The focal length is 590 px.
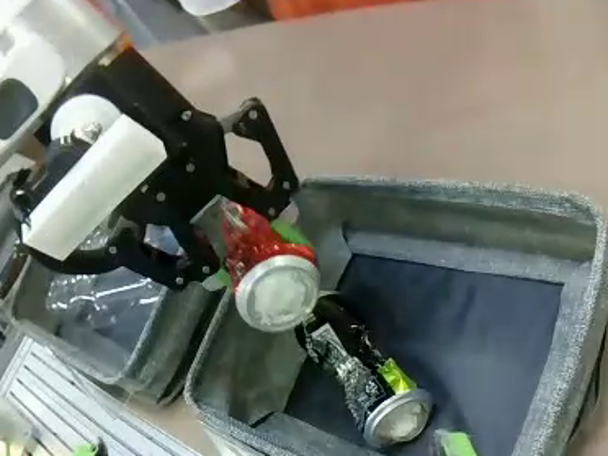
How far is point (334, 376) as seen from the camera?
480mm

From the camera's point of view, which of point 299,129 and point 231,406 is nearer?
point 231,406

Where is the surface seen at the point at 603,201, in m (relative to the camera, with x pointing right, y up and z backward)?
(0.243, 0.026, -0.440)

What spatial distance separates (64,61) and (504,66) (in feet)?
1.494

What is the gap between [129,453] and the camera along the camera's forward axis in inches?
30.02

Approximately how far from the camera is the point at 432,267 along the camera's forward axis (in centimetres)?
48.9

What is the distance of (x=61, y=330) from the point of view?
73.1 centimetres

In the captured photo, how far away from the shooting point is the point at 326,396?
18.71 inches

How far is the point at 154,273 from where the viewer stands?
1.229ft

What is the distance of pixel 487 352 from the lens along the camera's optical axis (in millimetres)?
421

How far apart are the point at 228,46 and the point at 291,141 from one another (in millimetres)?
321

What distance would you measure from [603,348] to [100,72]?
367 mm

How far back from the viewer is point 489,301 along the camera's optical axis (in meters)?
0.442

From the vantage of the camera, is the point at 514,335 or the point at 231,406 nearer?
the point at 514,335

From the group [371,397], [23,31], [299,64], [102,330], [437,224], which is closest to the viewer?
[23,31]

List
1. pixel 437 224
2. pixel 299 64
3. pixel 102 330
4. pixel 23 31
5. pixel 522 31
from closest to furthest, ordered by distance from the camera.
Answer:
1. pixel 23 31
2. pixel 437 224
3. pixel 522 31
4. pixel 102 330
5. pixel 299 64

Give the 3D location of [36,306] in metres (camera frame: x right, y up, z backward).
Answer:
(-0.348, -0.097, -0.716)

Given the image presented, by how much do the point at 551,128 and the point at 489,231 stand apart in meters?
0.142

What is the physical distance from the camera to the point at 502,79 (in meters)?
0.574

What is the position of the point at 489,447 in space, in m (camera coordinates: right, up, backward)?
(0.131, -0.148, -0.379)

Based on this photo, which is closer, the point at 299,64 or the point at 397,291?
the point at 397,291

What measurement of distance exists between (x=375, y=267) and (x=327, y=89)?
0.955ft

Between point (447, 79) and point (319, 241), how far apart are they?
0.770 feet
